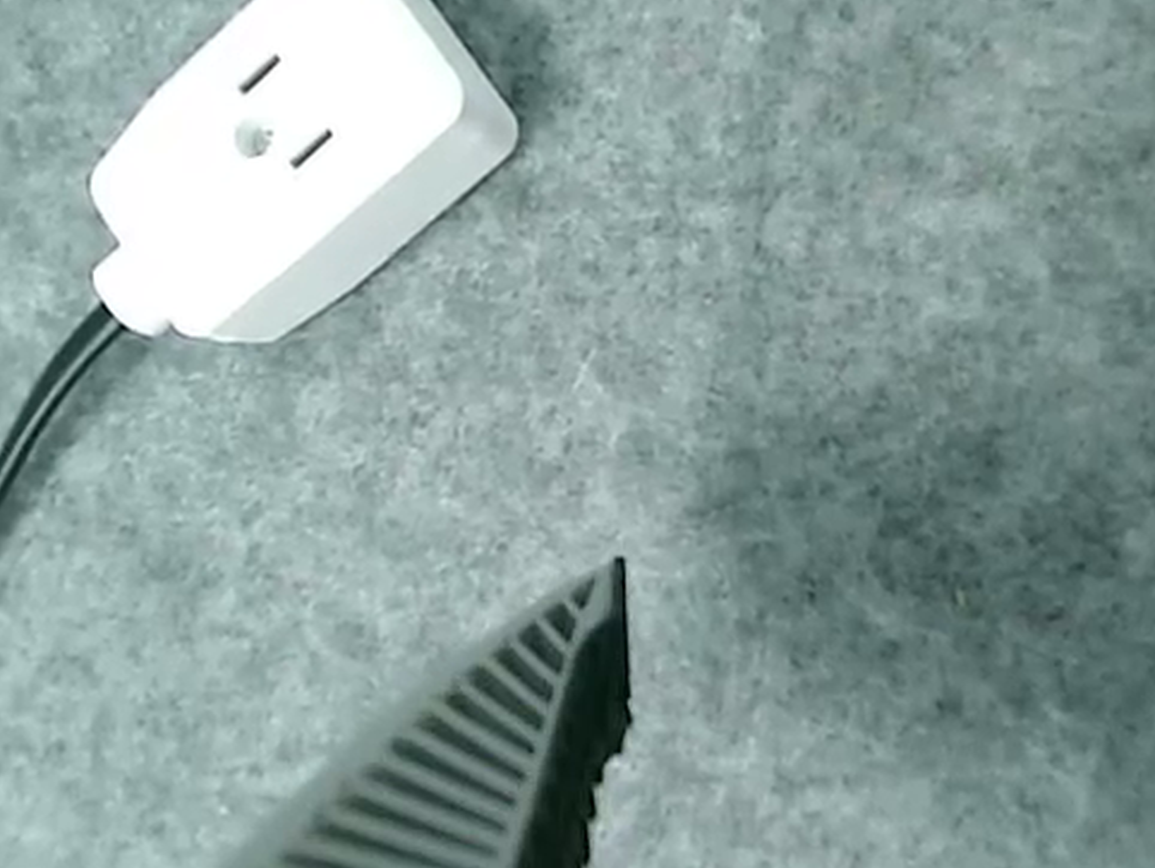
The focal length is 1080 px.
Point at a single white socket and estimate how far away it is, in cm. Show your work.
Position in the image: (293, 145)
Opposite edges: (105, 306), (445, 21)
Apparent span = √((445 − 105)² + (306 − 21)²) = 444 px
Real span ≈ 4.8 cm
Distance from the camera = focal length × real span ÷ apparent span = 1080 × 4.8 ÷ 444 = 11.7 cm
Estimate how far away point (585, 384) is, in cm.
12.1
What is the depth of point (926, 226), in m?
0.116
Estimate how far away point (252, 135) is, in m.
0.109
